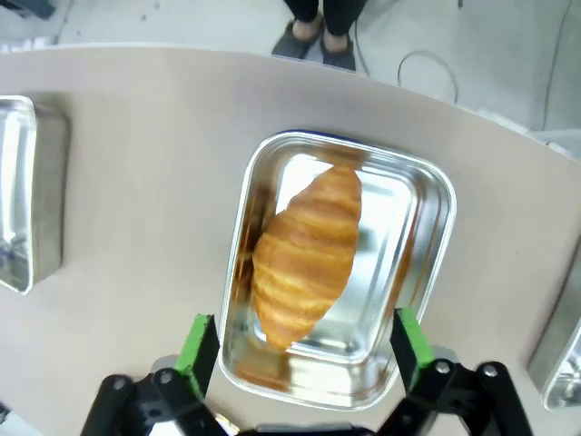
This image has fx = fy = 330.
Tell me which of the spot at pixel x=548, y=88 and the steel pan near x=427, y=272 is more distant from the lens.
The spot at pixel x=548, y=88, by depth.
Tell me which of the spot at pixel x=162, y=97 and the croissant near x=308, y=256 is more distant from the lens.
The spot at pixel x=162, y=97, by depth.
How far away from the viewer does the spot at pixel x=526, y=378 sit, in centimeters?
Approximately 21.9 cm.
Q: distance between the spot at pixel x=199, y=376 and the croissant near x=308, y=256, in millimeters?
Roughly 116 mm in a straight line.
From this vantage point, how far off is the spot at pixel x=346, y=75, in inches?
Roughly 8.3 in from the viewpoint.
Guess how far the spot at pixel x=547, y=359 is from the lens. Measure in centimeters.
20.5 cm, roughly.
